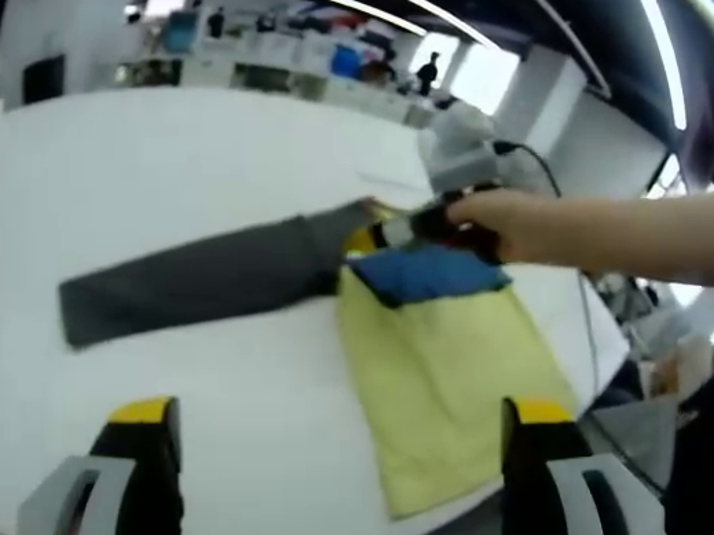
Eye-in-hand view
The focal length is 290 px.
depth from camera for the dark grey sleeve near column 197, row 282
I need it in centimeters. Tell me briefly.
27 centimetres from the camera.
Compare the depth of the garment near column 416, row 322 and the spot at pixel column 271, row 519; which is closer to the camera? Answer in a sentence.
The closer one is the spot at pixel column 271, row 519.
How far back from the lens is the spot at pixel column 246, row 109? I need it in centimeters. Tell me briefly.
Depth: 70 centimetres.
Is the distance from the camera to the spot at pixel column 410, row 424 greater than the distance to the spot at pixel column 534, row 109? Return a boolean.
false
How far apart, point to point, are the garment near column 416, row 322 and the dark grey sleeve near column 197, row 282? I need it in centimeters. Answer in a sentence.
I get 25 centimetres.
